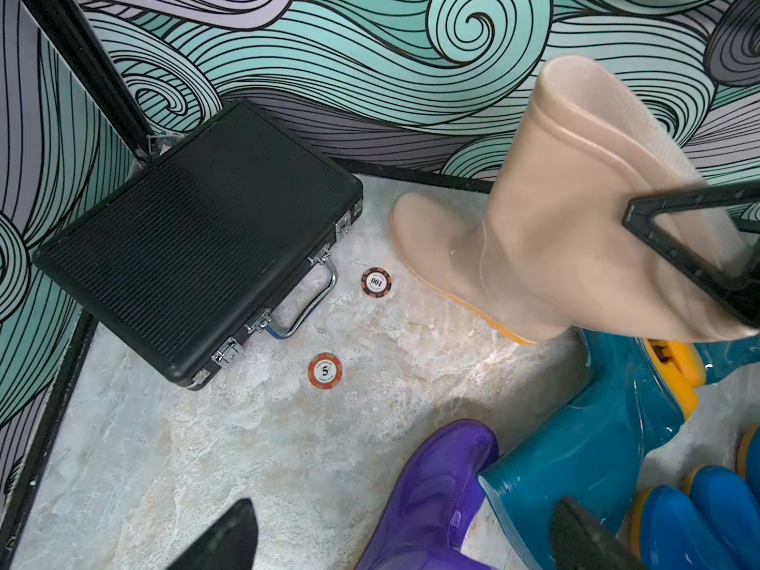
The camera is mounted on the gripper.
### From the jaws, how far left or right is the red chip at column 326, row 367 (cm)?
left: 9.3 cm

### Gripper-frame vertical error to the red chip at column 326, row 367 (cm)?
down: 15.7 cm

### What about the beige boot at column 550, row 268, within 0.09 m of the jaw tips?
no

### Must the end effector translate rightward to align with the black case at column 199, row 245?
no

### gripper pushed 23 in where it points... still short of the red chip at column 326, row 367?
no

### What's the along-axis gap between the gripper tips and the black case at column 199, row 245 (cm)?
about 31.3 cm

